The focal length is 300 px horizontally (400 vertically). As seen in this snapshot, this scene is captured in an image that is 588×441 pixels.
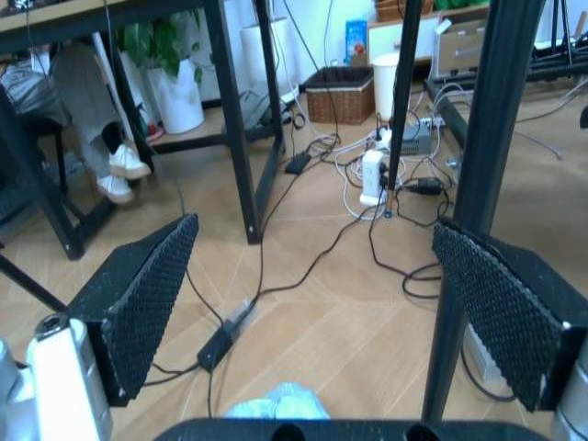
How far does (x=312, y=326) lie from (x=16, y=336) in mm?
1048

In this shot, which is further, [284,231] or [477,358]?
[284,231]

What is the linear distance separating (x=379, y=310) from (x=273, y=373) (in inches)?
13.36

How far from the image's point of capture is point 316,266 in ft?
3.441

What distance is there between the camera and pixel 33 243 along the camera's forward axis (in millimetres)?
1517

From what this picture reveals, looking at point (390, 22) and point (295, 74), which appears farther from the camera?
point (295, 74)

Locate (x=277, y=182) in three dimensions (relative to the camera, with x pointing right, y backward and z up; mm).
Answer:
(-79, -1543, 157)

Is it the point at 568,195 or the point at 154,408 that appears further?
the point at 568,195

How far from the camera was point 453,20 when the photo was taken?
1.994 metres

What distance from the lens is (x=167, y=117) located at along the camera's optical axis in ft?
7.779

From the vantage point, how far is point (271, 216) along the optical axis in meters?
1.327

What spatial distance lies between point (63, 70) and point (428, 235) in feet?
5.277

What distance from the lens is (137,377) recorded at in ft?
0.273

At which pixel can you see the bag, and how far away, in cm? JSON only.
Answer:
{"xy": [276, 402], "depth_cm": 47.0}

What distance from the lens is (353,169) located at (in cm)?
150.6

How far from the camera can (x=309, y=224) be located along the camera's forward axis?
48.64 inches

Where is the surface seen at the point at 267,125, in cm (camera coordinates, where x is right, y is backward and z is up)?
(-14.8, -179.6, 44.2)

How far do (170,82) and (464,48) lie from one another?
6.756 ft
